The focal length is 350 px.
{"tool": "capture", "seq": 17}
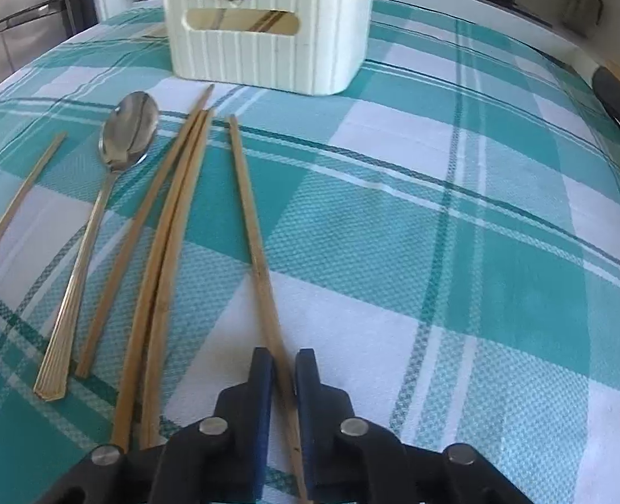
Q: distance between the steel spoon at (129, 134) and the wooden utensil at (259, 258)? 12.5 centimeters
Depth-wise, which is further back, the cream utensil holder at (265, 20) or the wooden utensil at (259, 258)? the cream utensil holder
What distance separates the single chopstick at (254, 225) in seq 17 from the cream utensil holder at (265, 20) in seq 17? 16.8 centimeters
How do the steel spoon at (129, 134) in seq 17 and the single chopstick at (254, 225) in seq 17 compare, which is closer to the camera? the single chopstick
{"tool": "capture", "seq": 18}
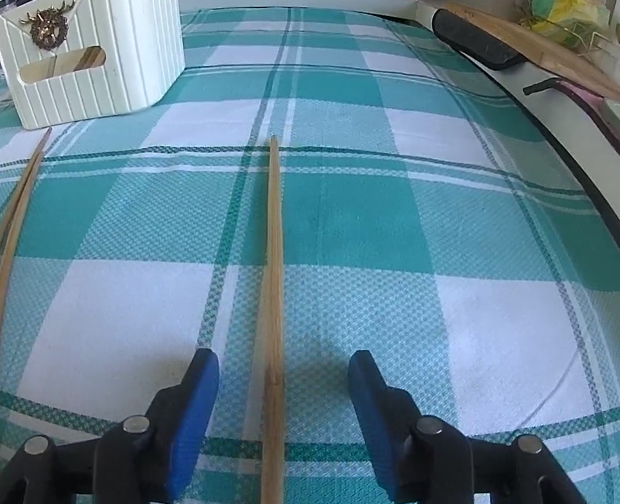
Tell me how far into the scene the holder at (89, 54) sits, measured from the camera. 20.6 centimeters
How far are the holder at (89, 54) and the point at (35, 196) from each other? 12.6 centimeters
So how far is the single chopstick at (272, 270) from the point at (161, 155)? 12.3 centimeters
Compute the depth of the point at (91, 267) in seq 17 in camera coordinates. 14.5 centimeters
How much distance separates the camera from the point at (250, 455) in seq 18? 10.1 centimeters
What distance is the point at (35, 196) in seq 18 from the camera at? 17.8 centimeters
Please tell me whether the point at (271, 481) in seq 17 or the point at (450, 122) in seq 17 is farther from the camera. the point at (450, 122) in seq 17
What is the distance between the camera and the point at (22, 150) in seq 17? 20.8 centimeters
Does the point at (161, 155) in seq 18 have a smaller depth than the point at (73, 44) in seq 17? yep
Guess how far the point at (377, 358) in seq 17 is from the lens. 13.1 centimeters
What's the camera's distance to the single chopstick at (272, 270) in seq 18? 15.0 centimeters
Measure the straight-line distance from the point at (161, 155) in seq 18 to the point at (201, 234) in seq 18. 8.3 centimeters
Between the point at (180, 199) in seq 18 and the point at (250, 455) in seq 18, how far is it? 13.6 centimeters
